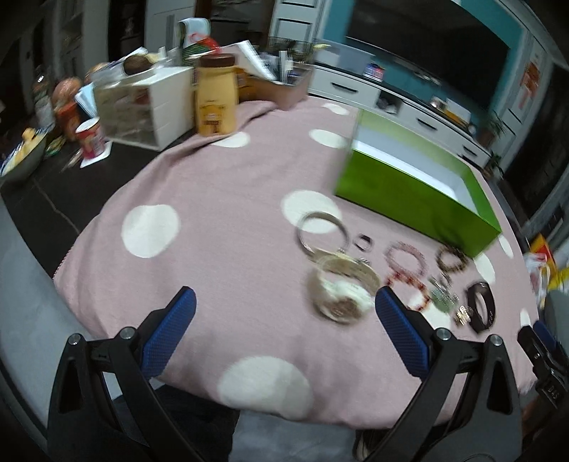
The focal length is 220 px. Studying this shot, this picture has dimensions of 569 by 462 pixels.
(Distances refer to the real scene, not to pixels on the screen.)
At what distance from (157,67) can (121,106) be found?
6.85 inches

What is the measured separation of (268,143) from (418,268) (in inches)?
11.43

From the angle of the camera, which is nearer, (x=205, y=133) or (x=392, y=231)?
(x=392, y=231)

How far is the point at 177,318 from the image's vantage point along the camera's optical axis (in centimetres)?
8.4

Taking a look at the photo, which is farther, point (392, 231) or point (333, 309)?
point (392, 231)

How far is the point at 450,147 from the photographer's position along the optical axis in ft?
5.199

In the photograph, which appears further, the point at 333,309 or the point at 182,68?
the point at 182,68

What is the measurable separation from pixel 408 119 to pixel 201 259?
2.067 m

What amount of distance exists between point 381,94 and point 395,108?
0.185 metres

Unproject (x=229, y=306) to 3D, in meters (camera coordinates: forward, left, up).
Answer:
(0.170, 0.046, -0.068)

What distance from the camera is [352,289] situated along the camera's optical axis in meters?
0.158

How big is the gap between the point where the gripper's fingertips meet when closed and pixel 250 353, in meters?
0.073

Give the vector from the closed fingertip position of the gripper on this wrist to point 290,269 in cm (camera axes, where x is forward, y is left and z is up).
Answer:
(7.4, -0.6, -0.7)

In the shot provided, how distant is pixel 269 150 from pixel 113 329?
311 millimetres

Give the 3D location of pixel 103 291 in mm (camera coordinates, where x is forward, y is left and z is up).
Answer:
(146, 170, -62)

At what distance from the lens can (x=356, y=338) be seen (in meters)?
0.169

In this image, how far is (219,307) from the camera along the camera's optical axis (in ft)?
0.553

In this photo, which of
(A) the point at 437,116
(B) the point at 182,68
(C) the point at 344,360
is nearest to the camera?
(C) the point at 344,360

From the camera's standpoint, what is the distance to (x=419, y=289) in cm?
21.0

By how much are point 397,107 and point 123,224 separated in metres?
2.116

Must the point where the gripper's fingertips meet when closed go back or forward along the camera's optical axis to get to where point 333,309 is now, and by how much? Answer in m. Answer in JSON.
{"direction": "forward", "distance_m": 0.036}

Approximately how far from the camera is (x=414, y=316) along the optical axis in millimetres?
77

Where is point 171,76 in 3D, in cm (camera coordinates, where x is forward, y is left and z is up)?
(23.1, 16.4, 21.7)

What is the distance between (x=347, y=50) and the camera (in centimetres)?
130.0

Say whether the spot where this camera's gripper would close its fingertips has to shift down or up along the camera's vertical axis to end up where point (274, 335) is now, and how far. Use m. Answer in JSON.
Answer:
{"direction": "down", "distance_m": 0.055}

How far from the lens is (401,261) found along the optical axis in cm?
23.3

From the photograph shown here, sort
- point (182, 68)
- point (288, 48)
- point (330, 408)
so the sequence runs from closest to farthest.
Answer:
point (330, 408), point (182, 68), point (288, 48)
